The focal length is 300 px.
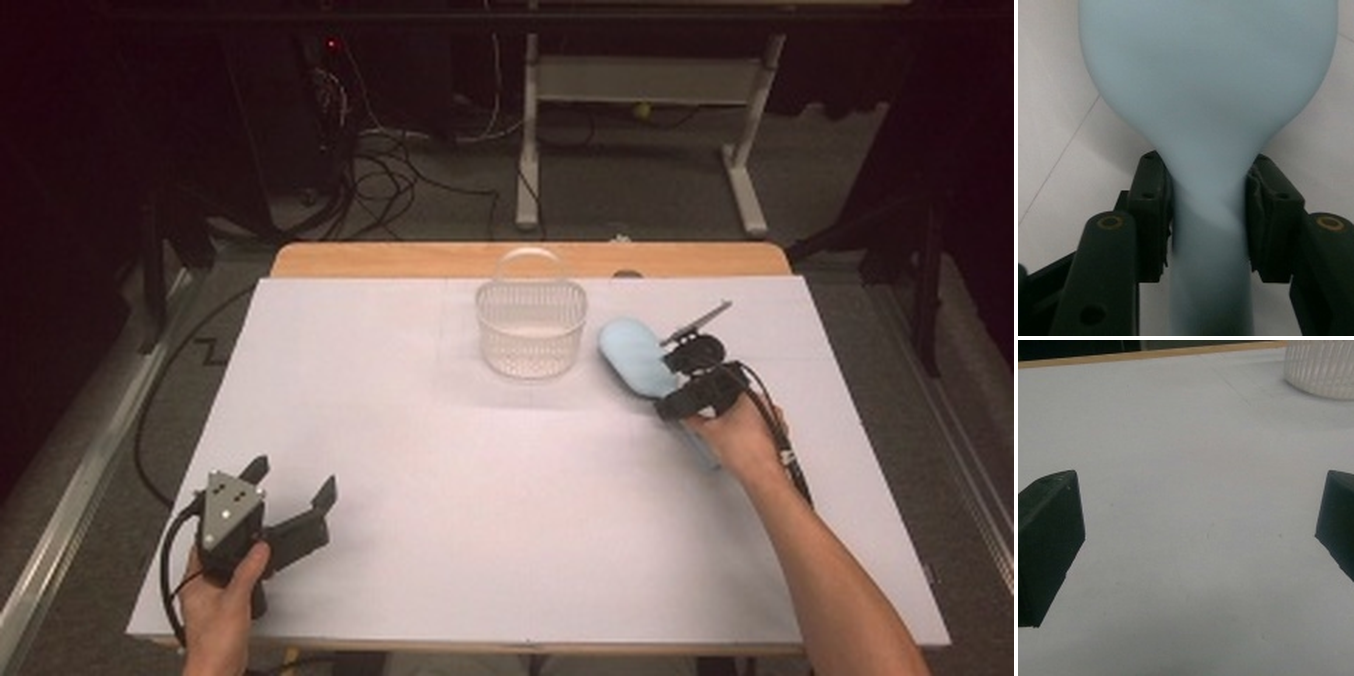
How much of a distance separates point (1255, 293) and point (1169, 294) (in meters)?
0.034

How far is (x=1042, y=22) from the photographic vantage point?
113mm

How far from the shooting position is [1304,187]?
110 mm

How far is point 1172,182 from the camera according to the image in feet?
0.286

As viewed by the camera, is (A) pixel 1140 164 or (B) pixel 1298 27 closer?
(B) pixel 1298 27

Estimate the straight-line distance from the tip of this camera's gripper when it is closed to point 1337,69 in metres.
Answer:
0.068

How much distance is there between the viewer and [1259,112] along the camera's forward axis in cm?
7.8

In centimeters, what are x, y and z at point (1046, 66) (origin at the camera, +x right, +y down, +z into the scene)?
(-5.2, -3.8, 11.1)

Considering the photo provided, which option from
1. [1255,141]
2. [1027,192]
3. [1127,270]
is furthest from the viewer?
[1027,192]

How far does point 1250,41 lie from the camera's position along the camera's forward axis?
70mm

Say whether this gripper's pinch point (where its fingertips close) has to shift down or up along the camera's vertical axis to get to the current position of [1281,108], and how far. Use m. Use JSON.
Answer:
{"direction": "up", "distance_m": 0.024}

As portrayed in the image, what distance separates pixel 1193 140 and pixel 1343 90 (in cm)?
7.0

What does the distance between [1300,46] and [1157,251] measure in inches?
2.39

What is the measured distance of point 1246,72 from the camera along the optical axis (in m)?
0.073

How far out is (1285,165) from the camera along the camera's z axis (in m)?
0.111

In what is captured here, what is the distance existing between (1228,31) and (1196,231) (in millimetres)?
52

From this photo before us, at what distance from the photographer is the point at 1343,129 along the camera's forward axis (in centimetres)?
11.3

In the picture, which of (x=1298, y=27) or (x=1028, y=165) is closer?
(x=1298, y=27)

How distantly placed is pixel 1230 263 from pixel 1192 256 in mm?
11

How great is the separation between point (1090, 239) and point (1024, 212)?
56 millimetres

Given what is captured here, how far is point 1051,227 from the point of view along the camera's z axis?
10.7cm

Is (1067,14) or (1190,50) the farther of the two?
(1067,14)

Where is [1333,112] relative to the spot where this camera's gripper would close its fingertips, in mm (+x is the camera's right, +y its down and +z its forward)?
(49, -29, 1)

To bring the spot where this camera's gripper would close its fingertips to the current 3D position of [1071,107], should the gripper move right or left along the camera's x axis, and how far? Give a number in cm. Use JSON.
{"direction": "left", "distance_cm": 4.8}

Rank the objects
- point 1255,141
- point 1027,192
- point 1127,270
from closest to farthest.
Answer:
point 1127,270
point 1255,141
point 1027,192

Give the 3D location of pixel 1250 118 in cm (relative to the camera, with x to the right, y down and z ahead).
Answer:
(1.7, -1.3, 7.8)

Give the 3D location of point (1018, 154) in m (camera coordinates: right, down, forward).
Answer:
(-0.061, -0.005, 0.108)
